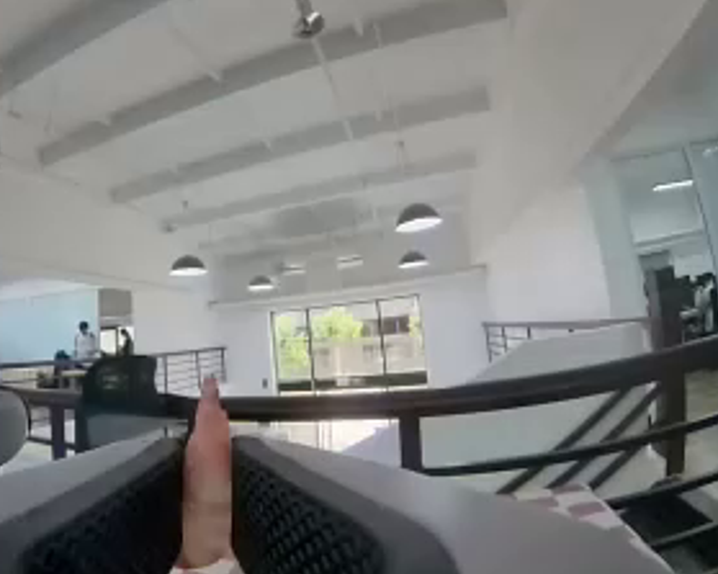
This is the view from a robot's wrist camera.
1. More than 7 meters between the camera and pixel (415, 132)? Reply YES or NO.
NO
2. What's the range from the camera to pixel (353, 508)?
0.08 meters
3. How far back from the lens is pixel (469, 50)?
3.57 meters
